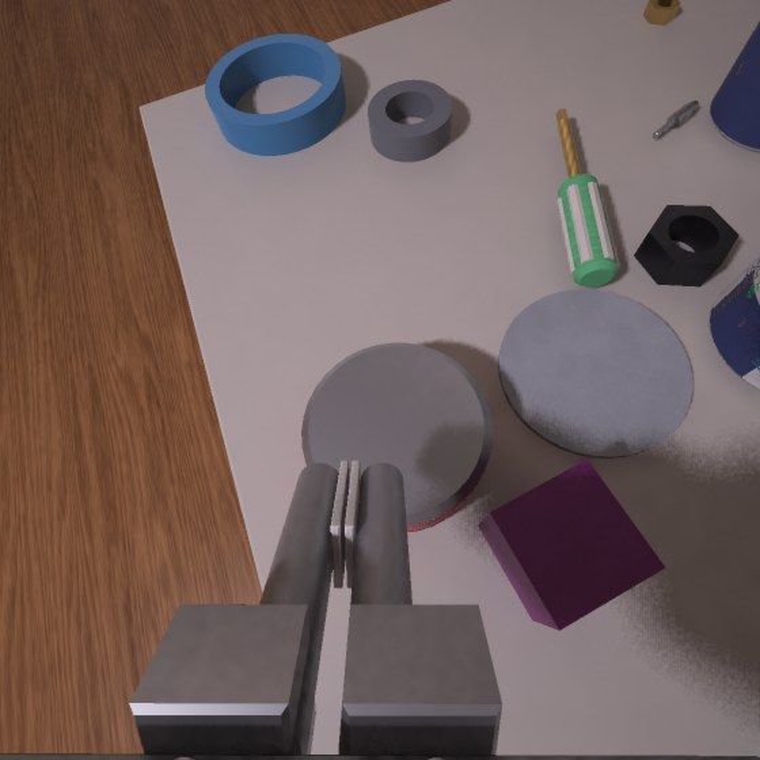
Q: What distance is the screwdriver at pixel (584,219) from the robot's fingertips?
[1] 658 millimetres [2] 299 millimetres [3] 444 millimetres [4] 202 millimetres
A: [4]
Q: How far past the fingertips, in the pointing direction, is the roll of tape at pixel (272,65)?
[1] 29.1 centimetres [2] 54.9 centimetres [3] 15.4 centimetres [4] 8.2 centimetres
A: [1]
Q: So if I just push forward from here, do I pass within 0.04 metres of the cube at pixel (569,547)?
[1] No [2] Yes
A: [1]
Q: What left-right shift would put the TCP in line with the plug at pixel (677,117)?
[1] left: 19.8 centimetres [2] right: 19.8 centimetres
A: [2]
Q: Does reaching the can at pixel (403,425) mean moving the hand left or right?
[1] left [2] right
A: [2]
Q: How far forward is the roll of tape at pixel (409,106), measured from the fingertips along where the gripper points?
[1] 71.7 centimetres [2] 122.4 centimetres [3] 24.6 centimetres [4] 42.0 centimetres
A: [3]
